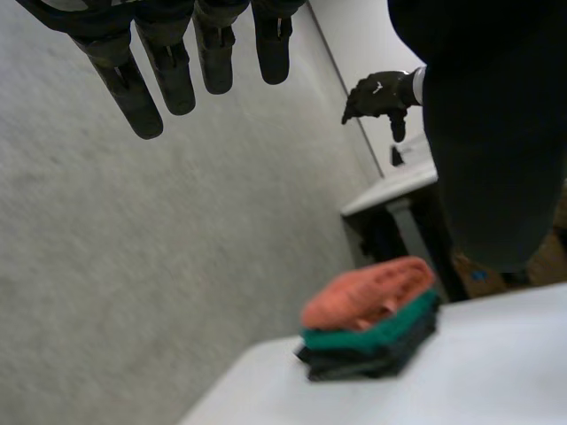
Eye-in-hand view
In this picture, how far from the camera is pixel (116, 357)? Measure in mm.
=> 659 millimetres
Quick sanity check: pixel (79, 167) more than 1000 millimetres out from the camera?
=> no
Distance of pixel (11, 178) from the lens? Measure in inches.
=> 24.1 inches
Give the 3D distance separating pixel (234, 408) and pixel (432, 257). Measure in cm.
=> 130.7 centimetres
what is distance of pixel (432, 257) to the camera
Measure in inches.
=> 66.1 inches
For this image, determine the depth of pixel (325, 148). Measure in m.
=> 1.948 metres
